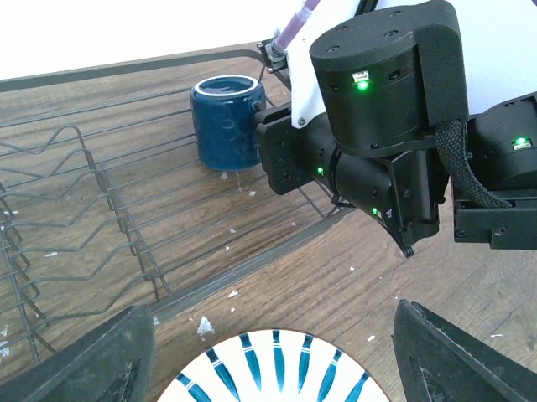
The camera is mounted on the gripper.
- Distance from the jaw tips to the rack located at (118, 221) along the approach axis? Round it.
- Around 0.24 m.
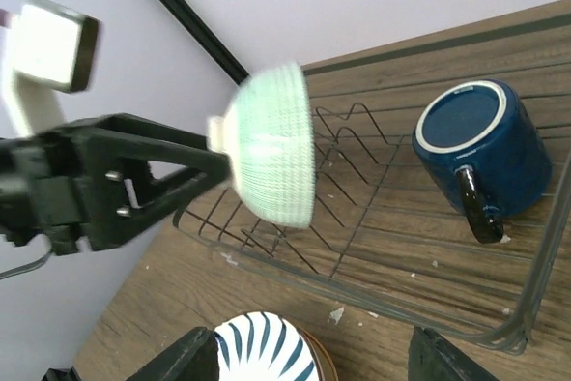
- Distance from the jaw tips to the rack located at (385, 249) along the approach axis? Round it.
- Around 0.27 m.
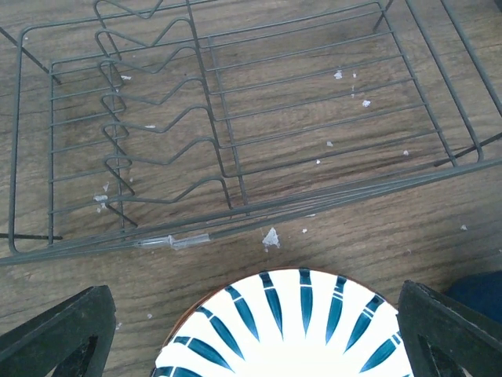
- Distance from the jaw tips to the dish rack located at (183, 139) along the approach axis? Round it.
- Around 0.23 m.
